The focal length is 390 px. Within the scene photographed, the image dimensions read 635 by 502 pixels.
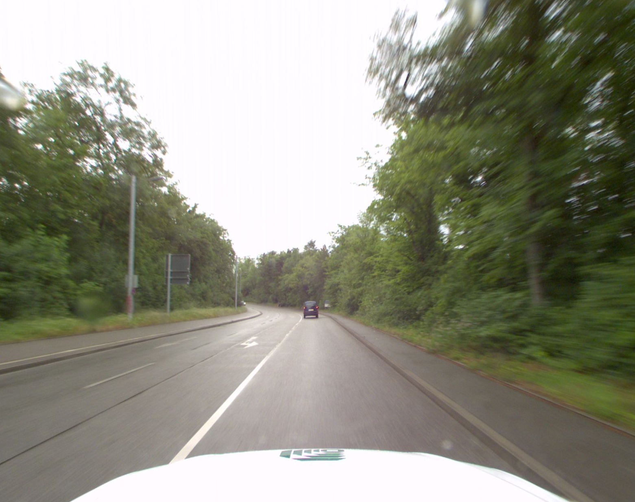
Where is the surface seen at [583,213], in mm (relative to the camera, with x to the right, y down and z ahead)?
(6538, -874, 10077)

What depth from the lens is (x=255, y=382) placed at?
23.9 feet

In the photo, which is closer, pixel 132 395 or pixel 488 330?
pixel 132 395

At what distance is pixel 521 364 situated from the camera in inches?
304

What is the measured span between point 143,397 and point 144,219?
108 ft

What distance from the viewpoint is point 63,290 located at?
1916 cm

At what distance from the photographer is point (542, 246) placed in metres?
9.13

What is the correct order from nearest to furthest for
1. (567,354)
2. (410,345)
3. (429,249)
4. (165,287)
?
(567,354) → (410,345) → (429,249) → (165,287)

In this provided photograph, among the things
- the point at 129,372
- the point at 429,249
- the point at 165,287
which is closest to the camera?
the point at 129,372

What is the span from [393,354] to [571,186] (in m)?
5.50

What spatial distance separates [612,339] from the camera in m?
6.11

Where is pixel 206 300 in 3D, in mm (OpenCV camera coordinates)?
(-13396, 5971, 46814)

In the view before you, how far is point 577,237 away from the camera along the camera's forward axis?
8.64 meters

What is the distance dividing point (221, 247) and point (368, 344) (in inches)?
1944

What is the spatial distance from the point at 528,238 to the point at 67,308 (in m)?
20.6

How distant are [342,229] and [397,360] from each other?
56.3m

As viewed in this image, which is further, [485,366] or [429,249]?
[429,249]

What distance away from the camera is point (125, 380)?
764 centimetres

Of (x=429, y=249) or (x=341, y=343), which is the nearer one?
(x=341, y=343)

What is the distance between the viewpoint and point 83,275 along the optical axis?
21664 mm

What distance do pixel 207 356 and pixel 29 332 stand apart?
7.90 metres

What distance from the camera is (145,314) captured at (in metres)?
25.9

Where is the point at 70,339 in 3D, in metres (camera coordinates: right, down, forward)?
(-9.66, 3.40, 14.85)
